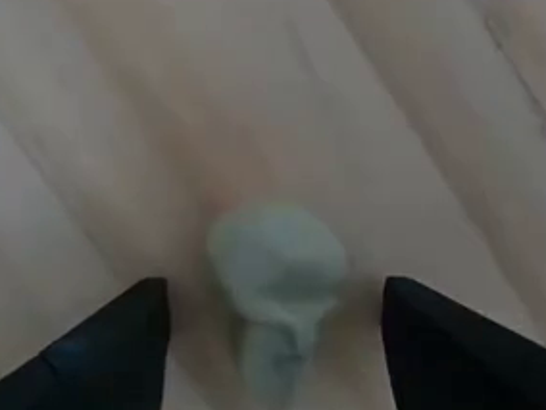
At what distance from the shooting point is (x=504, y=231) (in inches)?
4.50

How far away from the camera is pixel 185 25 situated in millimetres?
104

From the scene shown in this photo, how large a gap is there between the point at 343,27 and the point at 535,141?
0.039 m

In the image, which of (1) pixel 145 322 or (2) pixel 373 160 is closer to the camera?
(1) pixel 145 322

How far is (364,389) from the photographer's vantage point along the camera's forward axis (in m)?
0.114

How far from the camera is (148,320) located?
88 mm

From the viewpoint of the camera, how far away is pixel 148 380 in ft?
0.289

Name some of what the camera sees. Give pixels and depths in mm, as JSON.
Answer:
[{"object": "pale grey-green trinket", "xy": [275, 281], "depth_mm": 110}]

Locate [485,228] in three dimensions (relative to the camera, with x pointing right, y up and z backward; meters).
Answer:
(0.037, -0.004, -0.114)

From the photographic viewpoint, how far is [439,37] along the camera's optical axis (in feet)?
0.359

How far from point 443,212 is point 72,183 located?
6.4 centimetres

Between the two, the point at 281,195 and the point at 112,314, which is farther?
the point at 281,195

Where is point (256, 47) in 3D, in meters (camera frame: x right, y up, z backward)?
(-0.003, 0.027, -0.106)

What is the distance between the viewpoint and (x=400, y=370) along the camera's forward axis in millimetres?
99

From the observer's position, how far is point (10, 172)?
0.336ft

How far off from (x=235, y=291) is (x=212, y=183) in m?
0.019
